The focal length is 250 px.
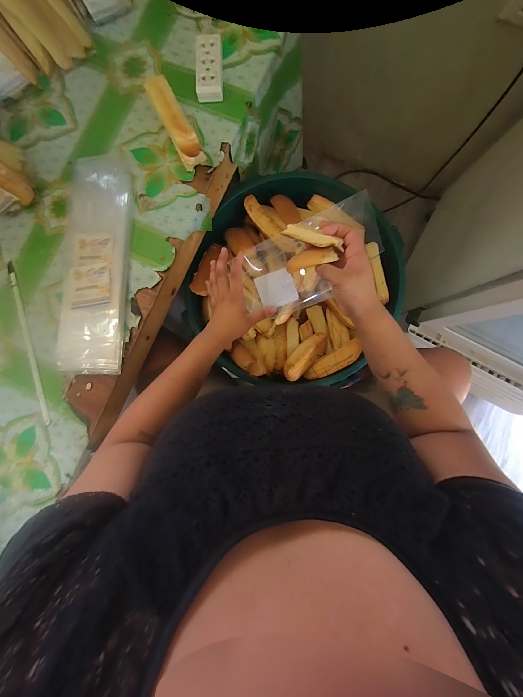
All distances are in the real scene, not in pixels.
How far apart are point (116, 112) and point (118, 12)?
177mm

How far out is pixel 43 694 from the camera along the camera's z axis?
108 millimetres

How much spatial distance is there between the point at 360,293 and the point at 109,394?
422 mm

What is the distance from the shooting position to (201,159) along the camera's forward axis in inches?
16.39

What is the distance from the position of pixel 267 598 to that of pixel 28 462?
0.484 meters

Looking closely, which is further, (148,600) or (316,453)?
(316,453)

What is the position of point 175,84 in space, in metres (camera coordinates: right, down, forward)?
(-0.154, -0.472, 0.442)

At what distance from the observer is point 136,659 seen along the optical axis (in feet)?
0.390

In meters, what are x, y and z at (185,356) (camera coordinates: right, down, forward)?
(-0.112, 0.012, 0.367)

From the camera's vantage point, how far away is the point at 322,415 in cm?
22.4

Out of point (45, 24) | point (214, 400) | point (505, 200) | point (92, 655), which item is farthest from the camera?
point (505, 200)

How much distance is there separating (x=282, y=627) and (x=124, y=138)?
2.207 feet

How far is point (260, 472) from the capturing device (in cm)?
18.5

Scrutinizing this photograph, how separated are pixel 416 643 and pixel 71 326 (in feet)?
1.679

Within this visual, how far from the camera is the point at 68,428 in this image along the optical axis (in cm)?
41.8

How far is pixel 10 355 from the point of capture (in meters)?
0.438

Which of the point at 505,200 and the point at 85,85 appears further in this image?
the point at 505,200

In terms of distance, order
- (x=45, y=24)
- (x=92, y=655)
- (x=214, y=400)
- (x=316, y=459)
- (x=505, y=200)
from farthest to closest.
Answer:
1. (x=505, y=200)
2. (x=45, y=24)
3. (x=214, y=400)
4. (x=316, y=459)
5. (x=92, y=655)

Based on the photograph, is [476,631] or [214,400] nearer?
[476,631]

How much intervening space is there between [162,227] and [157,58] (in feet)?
1.050

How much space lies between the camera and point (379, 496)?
17.2cm

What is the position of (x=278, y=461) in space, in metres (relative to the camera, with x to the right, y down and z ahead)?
(0.013, 0.088, 0.192)

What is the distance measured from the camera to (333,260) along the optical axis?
32.7cm
